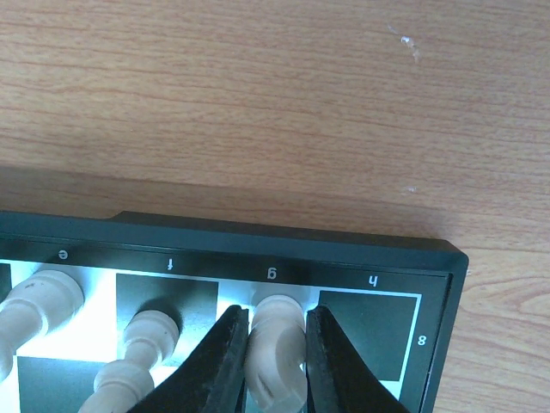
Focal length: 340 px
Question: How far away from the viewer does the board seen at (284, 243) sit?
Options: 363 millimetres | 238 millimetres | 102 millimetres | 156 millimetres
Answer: 102 millimetres

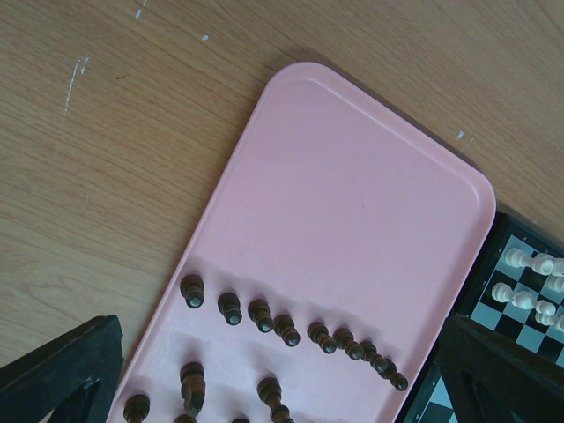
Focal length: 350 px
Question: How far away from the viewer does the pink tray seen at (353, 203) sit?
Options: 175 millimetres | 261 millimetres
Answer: 261 millimetres

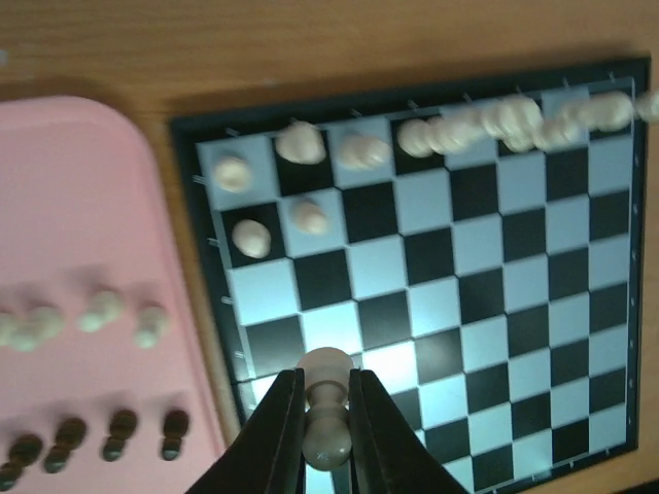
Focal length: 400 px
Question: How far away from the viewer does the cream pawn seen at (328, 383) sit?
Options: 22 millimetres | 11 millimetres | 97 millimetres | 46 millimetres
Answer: 97 millimetres

